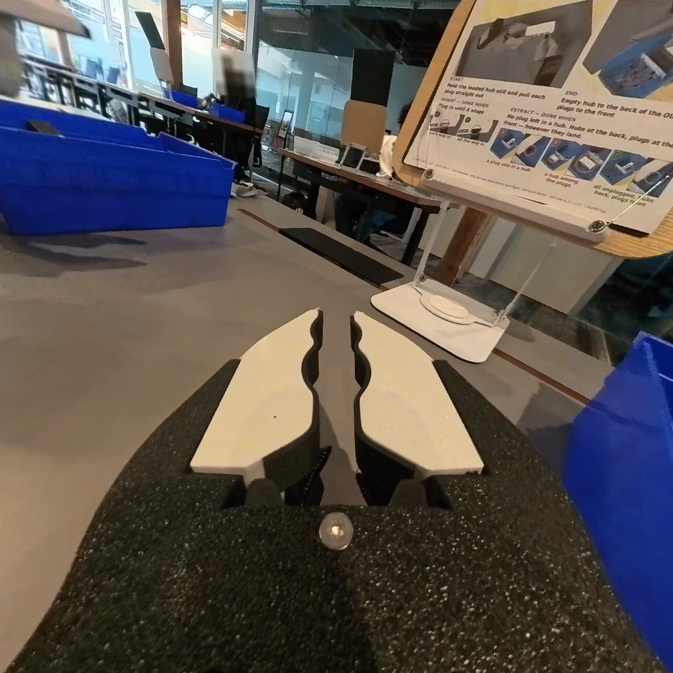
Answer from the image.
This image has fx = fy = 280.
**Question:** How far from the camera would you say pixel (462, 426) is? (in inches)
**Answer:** Approximately 2.8 inches.

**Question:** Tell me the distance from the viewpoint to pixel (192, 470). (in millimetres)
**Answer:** About 62 millimetres.

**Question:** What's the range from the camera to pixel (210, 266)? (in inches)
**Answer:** It's roughly 14.3 inches from the lens.

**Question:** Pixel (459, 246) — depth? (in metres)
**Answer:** About 2.319 metres.

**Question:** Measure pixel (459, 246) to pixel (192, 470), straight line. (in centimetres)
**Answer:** Best guess: 260.0 centimetres.

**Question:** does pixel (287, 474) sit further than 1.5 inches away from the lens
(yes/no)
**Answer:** Yes.

